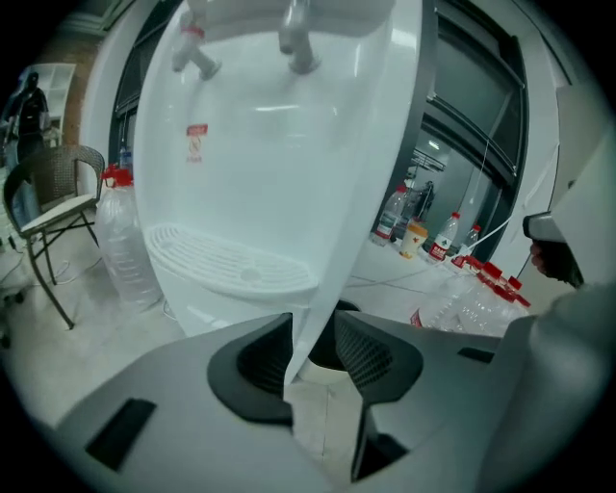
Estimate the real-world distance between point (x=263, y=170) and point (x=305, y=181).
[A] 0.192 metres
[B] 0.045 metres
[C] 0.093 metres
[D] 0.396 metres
B
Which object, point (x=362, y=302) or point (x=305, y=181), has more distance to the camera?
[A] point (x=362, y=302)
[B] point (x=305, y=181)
A
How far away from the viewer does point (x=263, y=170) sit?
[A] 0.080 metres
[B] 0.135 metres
B
